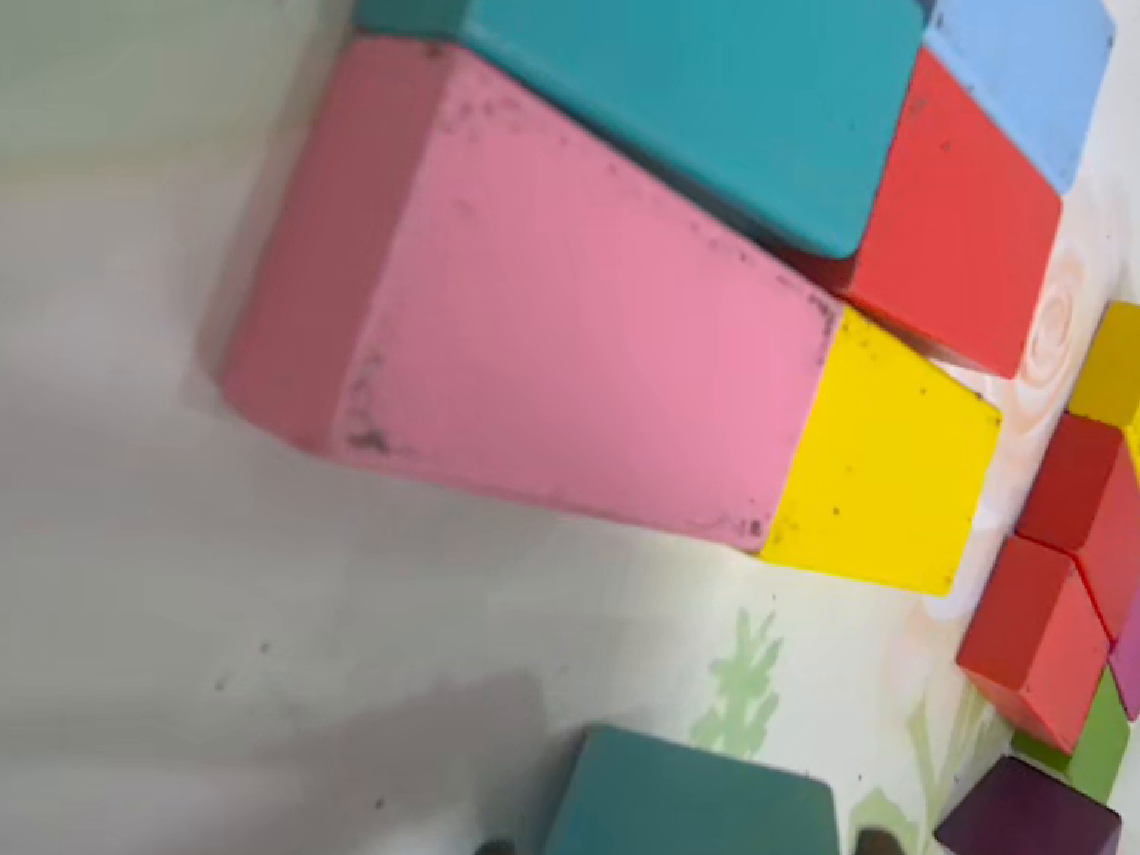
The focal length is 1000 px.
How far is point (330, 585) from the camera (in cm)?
8.6
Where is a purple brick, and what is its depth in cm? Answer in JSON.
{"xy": [1024, 834], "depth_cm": 23.1}
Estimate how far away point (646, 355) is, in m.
0.089
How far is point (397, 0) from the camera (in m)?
0.073
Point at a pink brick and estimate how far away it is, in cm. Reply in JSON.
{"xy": [509, 328], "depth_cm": 7.7}
